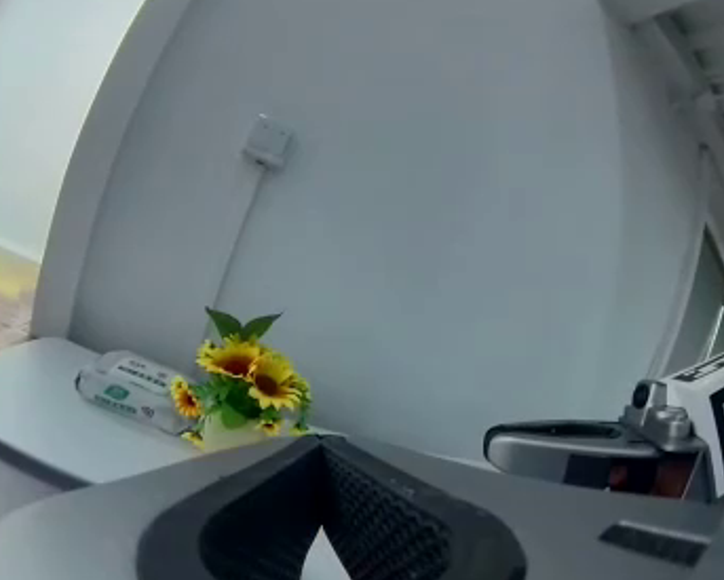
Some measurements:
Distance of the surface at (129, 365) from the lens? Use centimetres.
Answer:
40.8
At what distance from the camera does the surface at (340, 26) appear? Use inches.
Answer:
22.5
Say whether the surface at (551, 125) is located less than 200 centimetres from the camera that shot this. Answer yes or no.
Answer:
Yes
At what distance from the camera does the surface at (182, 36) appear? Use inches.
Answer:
18.7
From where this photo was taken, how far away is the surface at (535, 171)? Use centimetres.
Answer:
80.2
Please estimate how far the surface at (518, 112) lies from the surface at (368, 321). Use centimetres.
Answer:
66.9
